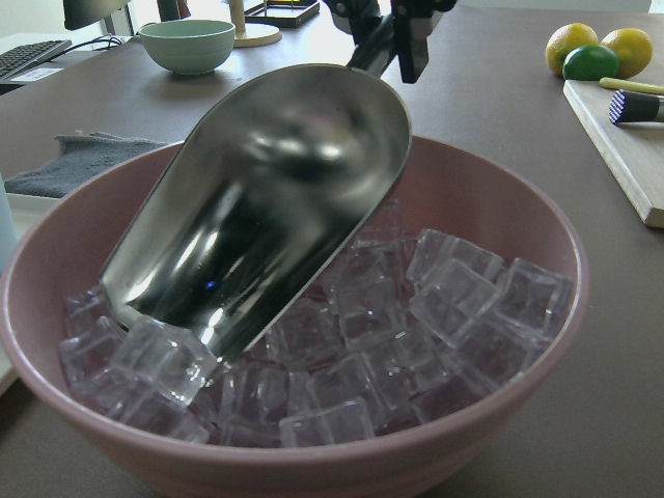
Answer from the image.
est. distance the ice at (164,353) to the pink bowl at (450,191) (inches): 6.1
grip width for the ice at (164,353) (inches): 0.9
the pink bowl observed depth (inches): 9.6
